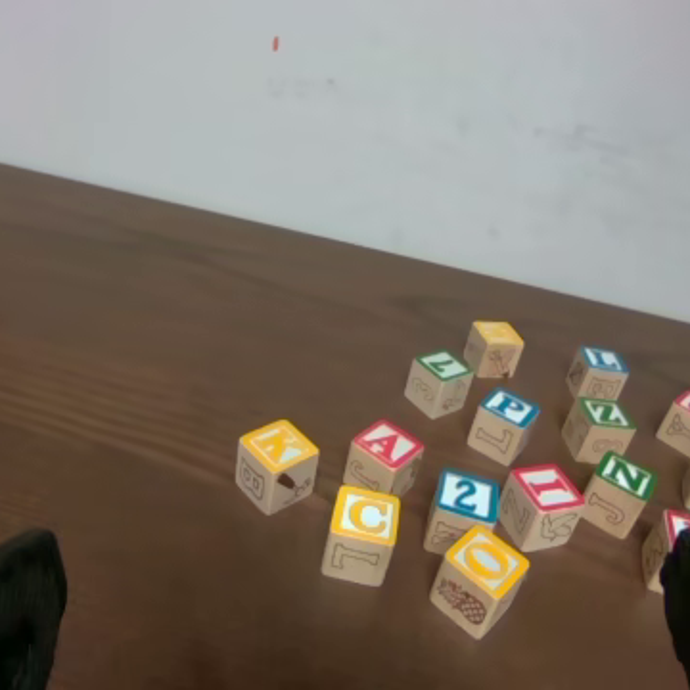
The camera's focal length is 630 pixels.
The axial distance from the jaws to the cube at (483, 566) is 13.0 centimetres.
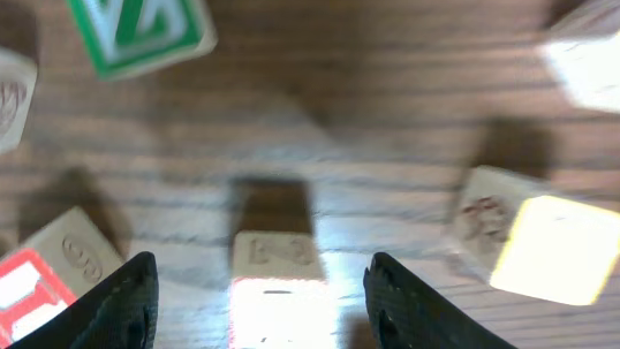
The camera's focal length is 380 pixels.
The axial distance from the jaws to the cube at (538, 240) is 1.4 centimetres.
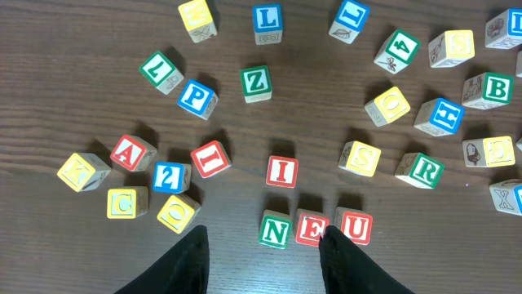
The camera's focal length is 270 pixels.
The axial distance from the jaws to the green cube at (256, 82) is 20.9 centimetres.
